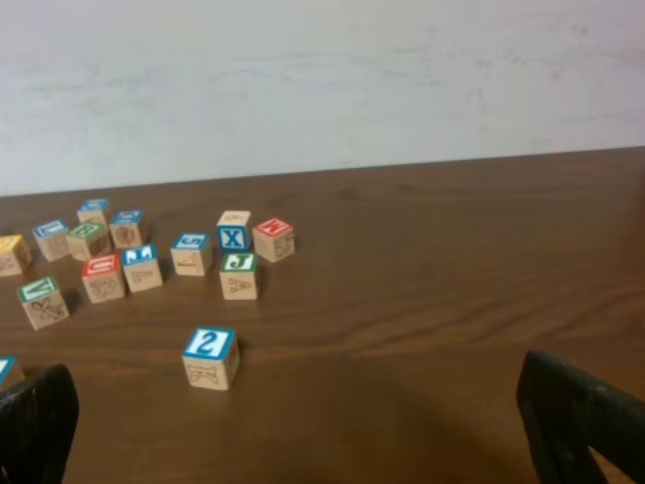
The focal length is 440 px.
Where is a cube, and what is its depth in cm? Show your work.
Location: (42, 300)
Endpoints: (33, 281), (52, 322)
Size in the image = √((52 − 33)² + (322 − 281)²) = 45 px
Real size ≈ 3.9 cm
Distance = focal length × real size / size in the image = 440 × 3.9 / 45 = 38.1 cm
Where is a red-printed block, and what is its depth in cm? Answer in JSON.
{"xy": [105, 264], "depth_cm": 39.3}
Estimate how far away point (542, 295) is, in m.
0.36
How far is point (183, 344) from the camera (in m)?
0.34
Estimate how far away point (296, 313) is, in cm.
36.4
